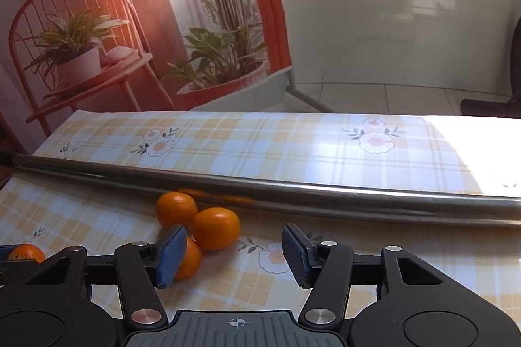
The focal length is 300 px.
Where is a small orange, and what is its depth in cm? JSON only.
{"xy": [215, 226], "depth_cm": 23.3}
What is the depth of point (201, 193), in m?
0.27
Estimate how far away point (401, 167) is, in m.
0.26
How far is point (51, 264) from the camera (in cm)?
7.2
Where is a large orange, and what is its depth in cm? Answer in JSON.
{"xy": [26, 251], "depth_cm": 18.6}
